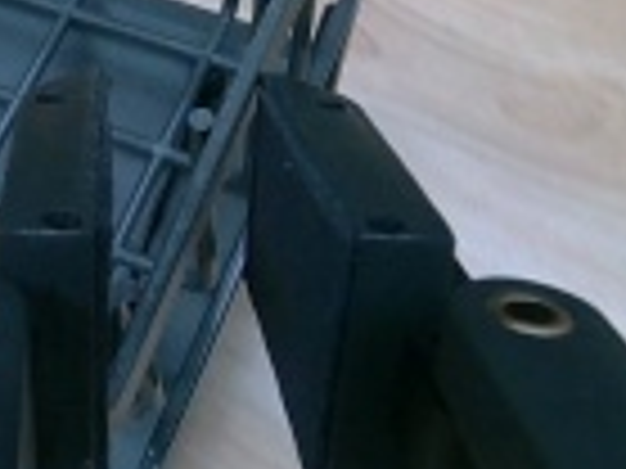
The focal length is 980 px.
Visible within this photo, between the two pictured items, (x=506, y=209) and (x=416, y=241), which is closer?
(x=416, y=241)

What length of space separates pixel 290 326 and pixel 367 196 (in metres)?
0.016

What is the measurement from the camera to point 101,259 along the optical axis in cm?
7.6

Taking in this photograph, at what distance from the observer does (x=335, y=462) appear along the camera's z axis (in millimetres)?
87

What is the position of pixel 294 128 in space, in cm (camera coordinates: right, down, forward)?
(-0.2, -1.0, 9.4)

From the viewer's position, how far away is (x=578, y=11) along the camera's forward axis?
0.234 meters

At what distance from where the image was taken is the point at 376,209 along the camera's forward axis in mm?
80

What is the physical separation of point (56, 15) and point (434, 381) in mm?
150

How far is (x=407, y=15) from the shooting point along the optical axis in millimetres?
229

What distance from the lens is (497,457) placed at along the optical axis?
2.74 inches

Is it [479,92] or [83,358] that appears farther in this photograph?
[479,92]

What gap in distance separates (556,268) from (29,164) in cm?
14.6

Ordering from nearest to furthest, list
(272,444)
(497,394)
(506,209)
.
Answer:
(497,394) < (272,444) < (506,209)

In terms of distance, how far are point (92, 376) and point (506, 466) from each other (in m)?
0.031

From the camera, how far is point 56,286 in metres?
0.074

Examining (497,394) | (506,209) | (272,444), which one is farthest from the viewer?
(506,209)

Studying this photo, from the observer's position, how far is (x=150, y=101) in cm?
19.8

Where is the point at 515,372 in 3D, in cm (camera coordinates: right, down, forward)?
(1.3, 0.9, 7.1)

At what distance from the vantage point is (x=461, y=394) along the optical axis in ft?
0.245

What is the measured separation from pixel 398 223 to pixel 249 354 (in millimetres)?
120

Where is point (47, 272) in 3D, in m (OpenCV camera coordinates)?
(-0.020, 0.003, 0.073)
